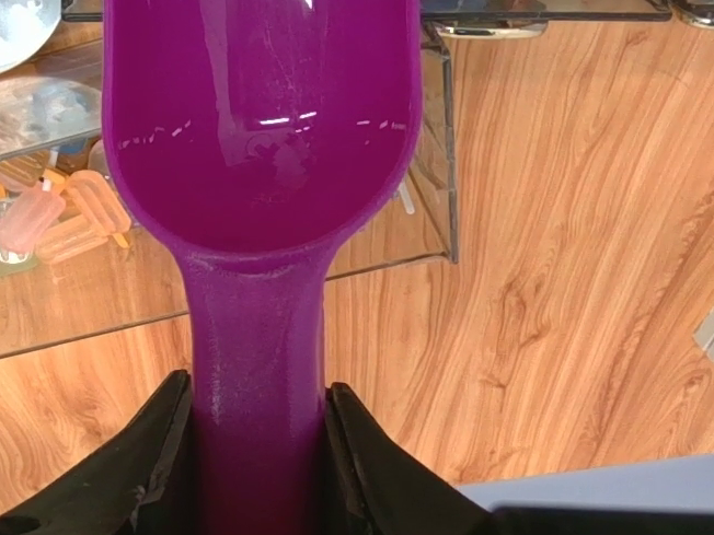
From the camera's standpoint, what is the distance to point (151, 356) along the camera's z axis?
338 mm

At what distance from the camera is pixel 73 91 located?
225mm

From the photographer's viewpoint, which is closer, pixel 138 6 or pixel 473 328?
pixel 138 6

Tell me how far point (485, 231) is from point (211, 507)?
0.241 m

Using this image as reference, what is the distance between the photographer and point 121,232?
0.279 metres

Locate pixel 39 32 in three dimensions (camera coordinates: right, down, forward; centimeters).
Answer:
(-10.1, -7.5, 21.7)

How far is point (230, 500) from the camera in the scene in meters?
0.109

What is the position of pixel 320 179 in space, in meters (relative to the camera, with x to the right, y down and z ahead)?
(-0.006, -0.014, 0.117)

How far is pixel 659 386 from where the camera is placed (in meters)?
0.441

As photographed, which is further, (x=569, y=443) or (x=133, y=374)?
(x=569, y=443)

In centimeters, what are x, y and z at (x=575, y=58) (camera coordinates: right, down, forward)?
(8.1, -7.8, 28.2)

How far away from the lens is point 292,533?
111mm

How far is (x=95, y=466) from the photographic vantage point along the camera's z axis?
0.088m

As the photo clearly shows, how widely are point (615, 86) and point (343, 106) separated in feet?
0.680

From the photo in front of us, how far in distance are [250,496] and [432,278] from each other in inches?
9.45

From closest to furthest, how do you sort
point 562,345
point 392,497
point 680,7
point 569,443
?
point 392,497 < point 680,7 < point 562,345 < point 569,443

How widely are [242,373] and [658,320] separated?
33.8cm

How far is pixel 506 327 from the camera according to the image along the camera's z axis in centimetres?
37.8

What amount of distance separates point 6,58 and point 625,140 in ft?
0.799

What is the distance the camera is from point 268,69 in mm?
118

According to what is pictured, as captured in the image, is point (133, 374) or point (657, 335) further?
point (657, 335)

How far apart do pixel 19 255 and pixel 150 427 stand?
0.637 feet

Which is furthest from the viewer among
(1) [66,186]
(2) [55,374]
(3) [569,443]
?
(3) [569,443]
